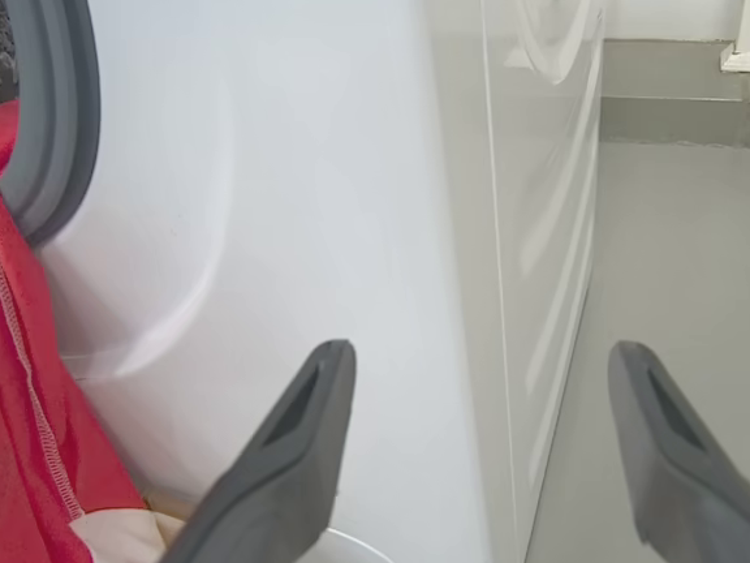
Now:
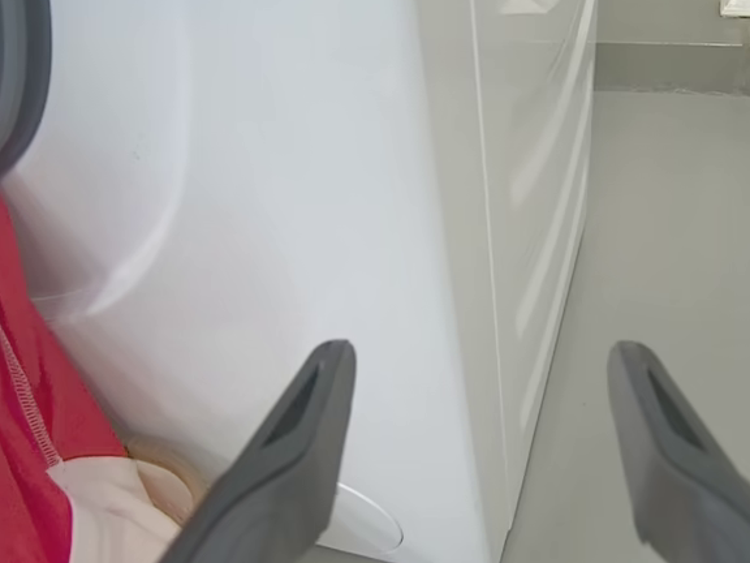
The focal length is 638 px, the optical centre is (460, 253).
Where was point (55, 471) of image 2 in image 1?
[77, 523]
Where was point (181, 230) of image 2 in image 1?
[213, 299]
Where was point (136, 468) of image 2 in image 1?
[154, 520]
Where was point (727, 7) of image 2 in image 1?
[727, 62]
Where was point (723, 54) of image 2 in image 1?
[724, 108]
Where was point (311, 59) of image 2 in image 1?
[344, 157]
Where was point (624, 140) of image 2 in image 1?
[629, 190]
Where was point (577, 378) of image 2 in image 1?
[584, 430]
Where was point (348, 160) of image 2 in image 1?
[374, 245]
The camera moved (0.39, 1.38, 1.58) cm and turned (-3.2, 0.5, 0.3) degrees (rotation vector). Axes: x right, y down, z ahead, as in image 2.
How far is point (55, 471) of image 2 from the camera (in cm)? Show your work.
Same point in image 1: (77, 523)
Lens distortion: too large to triangulate
Depth ≈ 28.9 cm
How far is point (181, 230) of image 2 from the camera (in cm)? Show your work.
Same point in image 1: (213, 299)
Lens distortion: small
Without the rotation = (213, 299) rotated by (3.2, -0.5, -0.3) degrees = (207, 265)
Shift in y = 265 − 230 = 35 px
Pixels from centre = 265 − 253 = 12 px
Depth = (focal length × move down − pixels from centre × move ahead) / shift = (638 × 1.38 − 12 × 1.58) / 35 = (880.44 − 18.96) / 35 = 861.48 / 35 = 24.6 cm
